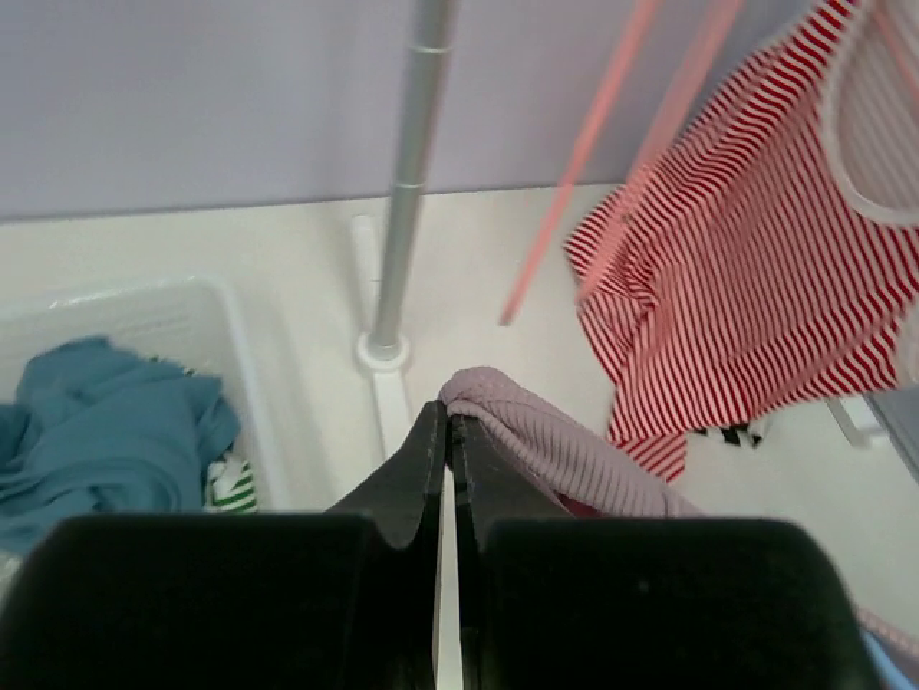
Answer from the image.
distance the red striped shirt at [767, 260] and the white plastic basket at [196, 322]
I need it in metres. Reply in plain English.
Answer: roughly 0.567m
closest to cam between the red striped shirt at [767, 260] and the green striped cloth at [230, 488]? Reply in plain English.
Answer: The green striped cloth is closest.
